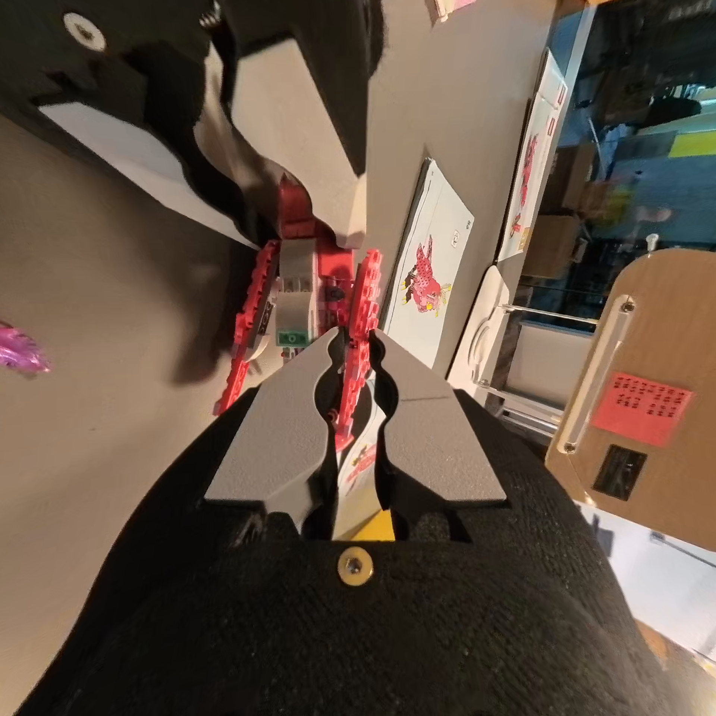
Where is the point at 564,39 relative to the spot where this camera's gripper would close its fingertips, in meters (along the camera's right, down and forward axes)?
(0.269, -0.401, 0.238)

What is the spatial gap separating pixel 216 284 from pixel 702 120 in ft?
21.43

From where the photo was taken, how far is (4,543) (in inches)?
4.79

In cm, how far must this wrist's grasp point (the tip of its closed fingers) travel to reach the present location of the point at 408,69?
19.6

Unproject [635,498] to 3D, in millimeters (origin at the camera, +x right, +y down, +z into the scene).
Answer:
(365, 185, 396)

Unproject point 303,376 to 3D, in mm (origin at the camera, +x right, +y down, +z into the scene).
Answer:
(-18, 6, 101)

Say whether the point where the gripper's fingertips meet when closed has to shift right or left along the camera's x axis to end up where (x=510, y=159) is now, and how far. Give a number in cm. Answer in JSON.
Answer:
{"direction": "right", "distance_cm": 19.3}

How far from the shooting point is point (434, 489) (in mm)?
66

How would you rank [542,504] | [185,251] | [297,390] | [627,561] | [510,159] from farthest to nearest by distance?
[627,561], [510,159], [185,251], [297,390], [542,504]

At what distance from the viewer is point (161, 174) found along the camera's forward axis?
0.10m

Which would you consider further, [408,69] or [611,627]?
[408,69]

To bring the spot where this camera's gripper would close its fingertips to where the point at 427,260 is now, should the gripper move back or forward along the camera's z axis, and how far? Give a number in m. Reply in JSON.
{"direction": "forward", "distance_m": 0.146}

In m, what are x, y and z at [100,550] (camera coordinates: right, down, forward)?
(-0.129, 0.096, 0.150)

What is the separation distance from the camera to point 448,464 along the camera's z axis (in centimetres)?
7.2

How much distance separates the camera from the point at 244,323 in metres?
0.15

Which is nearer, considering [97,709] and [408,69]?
[97,709]

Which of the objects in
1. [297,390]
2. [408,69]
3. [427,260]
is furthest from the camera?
[427,260]

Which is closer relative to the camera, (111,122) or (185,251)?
(111,122)

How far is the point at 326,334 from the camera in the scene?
0.12 meters

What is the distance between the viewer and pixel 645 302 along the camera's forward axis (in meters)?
0.37

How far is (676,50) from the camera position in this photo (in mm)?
2363

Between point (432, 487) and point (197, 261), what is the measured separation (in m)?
0.14

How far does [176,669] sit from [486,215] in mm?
443

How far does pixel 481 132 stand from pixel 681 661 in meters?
1.04

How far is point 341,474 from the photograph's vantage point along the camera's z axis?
30.2 centimetres

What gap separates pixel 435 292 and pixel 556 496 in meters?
0.29

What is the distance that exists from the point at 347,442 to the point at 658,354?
425 millimetres
